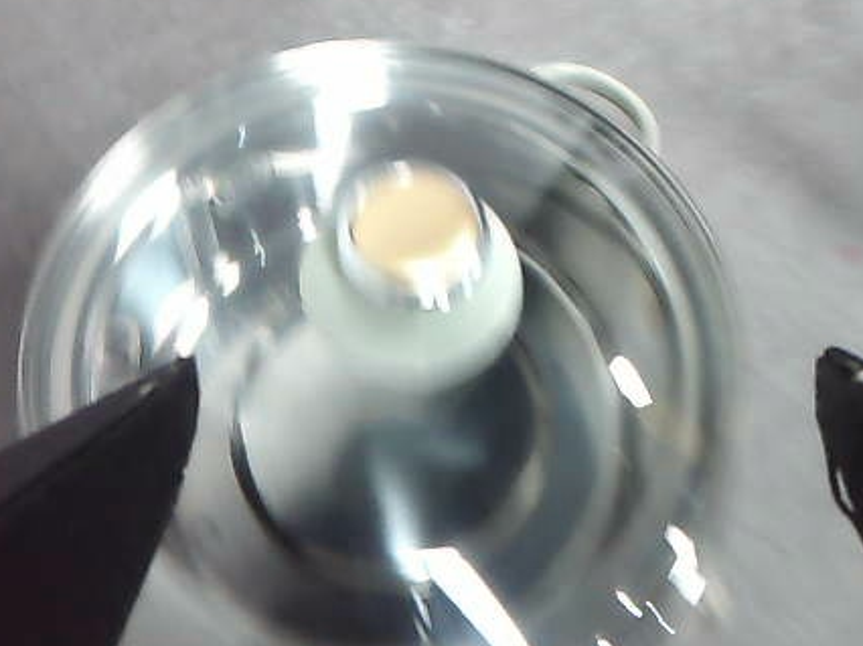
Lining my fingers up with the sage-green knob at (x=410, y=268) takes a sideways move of three centimetres left.
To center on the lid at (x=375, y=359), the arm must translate left.
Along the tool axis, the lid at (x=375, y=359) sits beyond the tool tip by thirteen centimetres.
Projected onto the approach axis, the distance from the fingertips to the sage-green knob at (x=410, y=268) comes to thirteen centimetres.
